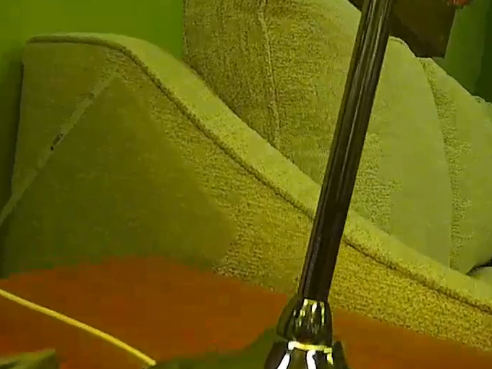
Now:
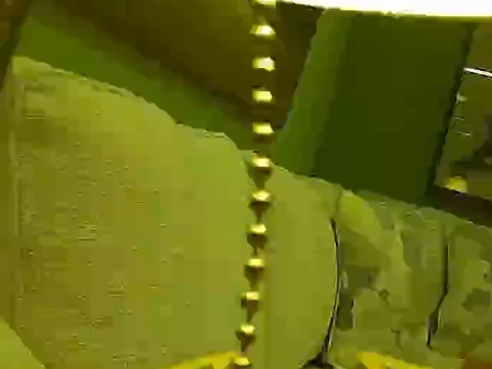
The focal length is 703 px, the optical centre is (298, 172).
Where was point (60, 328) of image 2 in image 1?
[307, 152]
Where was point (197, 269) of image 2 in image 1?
[397, 127]
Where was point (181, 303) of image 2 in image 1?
[391, 147]
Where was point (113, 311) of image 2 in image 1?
hidden
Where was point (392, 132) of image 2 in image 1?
out of view
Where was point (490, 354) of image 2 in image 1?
out of view
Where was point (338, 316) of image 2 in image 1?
out of view
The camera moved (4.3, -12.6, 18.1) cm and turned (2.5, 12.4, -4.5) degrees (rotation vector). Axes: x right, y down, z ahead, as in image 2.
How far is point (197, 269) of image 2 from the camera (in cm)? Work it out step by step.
In image 1: (397, 127)
Lens distortion: small
Corrected for the turn = (397, 127) rotated by (-2.5, -12.4, 4.5) degrees = (246, 160)
Parallax in y = 160 - 269 = -109 px
Pixels from centre = 160 - 172 = -12 px
Depth = (focal length * move down - pixels from centre * move ahead) / parallax = (703 * (-12.6) - (-12) * 18.1) / (-109) = (-8857.8 - (-217.2)) / (-109) = -8640.6 / (-109) = 79.3 cm
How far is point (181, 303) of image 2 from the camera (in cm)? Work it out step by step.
In image 1: (391, 147)
Lens distortion: small
Corrected for the turn = (391, 147) rotated by (-2.5, -12.4, 4.5) degrees = (239, 179)
Parallax in y = 179 - 303 = -124 px
Pixels from centre = 179 - 172 = 7 px
Depth = (focal length * move down - pixels from centre * move ahead) / parallax = (703 * (-12.6) - 7 * 18.1) / (-124) = (-8857.8 - 126.7) / (-124) = -8984.5 / (-124) = 72.5 cm
